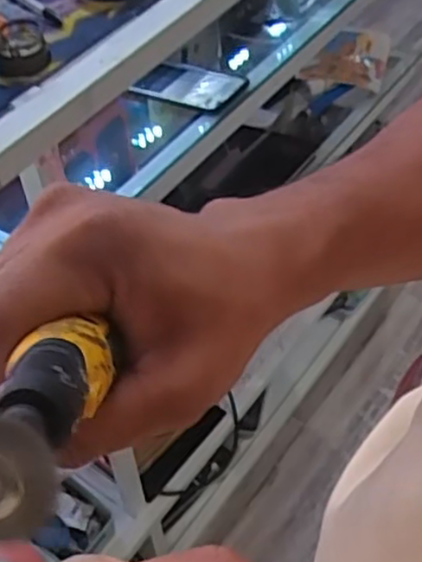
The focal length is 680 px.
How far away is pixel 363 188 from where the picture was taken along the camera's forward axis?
29.7 cm

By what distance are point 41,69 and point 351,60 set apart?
34.92 inches

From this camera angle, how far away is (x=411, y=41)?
8.261ft

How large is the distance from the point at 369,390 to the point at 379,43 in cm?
71.0

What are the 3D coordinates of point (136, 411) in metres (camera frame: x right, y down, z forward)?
(-0.022, 0.039, 0.200)

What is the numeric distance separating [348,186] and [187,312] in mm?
116

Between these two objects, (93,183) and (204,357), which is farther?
(93,183)

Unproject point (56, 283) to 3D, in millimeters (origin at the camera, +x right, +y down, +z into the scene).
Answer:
(-43, 1, 189)

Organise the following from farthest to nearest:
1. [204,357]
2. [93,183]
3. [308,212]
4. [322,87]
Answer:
[322,87] > [93,183] > [308,212] > [204,357]

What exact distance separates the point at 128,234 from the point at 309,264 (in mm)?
87

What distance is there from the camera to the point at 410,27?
2490mm

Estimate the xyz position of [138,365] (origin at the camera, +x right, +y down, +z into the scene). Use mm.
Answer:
(-22, 26, 206)

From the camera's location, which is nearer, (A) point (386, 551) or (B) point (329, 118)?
(A) point (386, 551)

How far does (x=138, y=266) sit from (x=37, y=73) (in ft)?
1.093

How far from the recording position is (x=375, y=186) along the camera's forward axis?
0.302 m

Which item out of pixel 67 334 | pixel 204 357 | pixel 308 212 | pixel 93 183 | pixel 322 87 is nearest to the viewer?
pixel 67 334

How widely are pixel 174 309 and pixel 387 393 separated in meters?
1.394

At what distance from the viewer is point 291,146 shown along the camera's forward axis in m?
1.384

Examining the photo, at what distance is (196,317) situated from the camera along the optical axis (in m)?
0.210

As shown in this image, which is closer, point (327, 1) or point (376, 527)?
point (376, 527)

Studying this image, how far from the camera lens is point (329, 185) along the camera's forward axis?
29.2cm

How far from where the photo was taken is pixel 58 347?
0.552 ft

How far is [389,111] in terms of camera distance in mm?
1239
